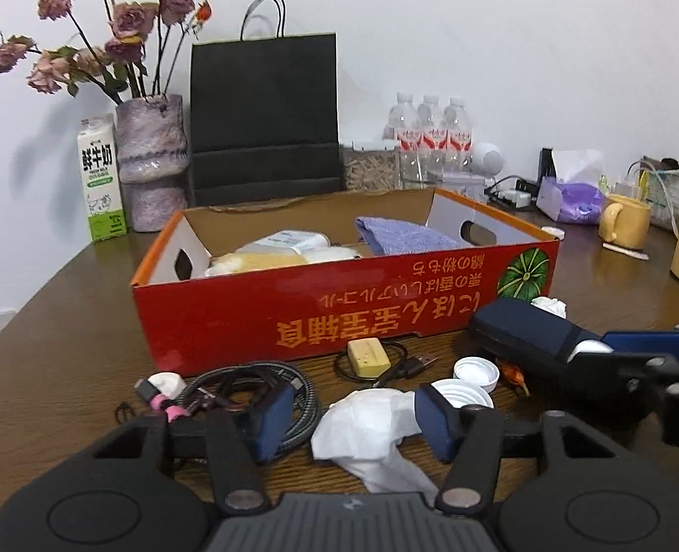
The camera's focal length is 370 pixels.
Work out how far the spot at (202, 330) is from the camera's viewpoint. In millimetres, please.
about 221 millimetres
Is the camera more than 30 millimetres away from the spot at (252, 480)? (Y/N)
Y
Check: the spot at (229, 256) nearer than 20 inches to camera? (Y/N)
Y
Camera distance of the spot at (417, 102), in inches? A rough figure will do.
about 28 inches
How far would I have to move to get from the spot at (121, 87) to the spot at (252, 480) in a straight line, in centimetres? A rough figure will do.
about 66 centimetres
